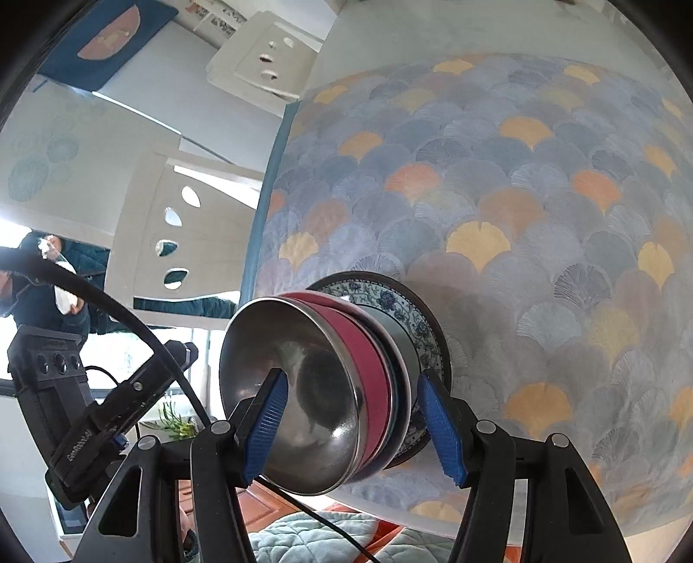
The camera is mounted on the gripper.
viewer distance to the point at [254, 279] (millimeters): 326
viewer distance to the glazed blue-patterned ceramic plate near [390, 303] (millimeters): 216
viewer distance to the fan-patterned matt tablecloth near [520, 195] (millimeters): 189
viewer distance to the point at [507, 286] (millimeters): 191
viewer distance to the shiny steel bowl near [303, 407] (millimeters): 173
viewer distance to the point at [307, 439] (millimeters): 159
